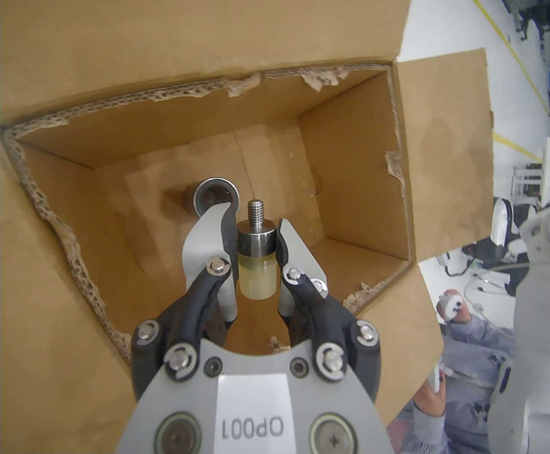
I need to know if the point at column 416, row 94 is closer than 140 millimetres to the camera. No.
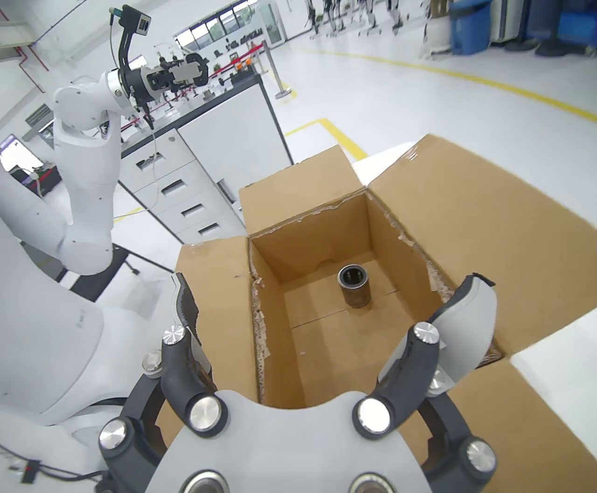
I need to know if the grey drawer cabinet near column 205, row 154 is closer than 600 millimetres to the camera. No.
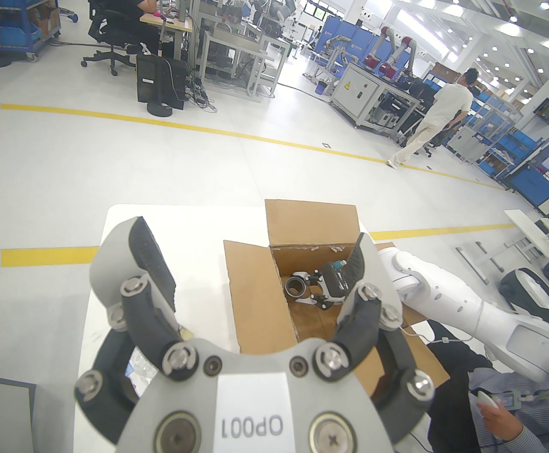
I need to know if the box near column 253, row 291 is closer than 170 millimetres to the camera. No.
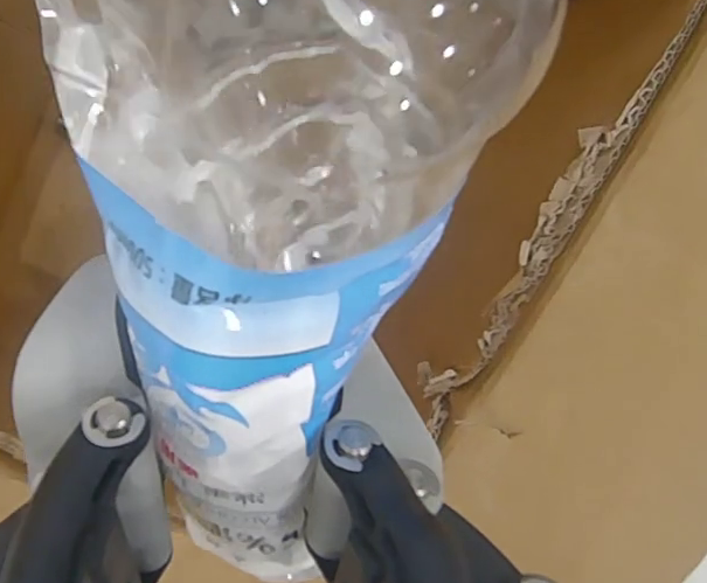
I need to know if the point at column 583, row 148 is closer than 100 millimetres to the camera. No.
